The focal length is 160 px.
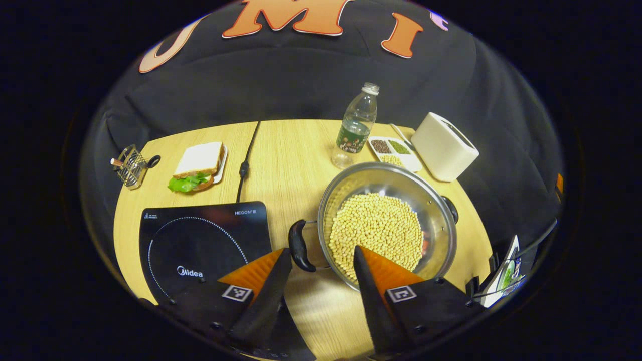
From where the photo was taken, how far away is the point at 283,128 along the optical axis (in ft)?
1.478

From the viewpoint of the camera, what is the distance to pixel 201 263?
13.7cm

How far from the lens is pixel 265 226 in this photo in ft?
0.653

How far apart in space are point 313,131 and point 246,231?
374 mm

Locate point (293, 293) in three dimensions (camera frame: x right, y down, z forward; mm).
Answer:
(-40, 182, 174)

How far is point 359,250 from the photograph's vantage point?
134 millimetres

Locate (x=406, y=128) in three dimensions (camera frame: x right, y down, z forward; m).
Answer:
(0.378, -0.271, 0.594)

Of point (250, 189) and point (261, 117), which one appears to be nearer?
point (250, 189)

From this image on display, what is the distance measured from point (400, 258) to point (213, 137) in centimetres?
56.8

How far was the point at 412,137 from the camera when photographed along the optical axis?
0.486 metres

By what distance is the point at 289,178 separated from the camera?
32.2 cm

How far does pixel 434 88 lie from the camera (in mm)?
449

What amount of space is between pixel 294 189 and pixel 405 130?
55.6 centimetres

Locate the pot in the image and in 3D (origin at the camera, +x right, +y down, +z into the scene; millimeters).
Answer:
(388, 225), at (121, 88, 257)

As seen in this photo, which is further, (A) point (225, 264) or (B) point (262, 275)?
(A) point (225, 264)

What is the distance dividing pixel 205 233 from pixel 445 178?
56.8cm

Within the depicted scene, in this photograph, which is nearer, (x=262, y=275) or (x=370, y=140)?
(x=262, y=275)

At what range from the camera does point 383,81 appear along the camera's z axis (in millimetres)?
428
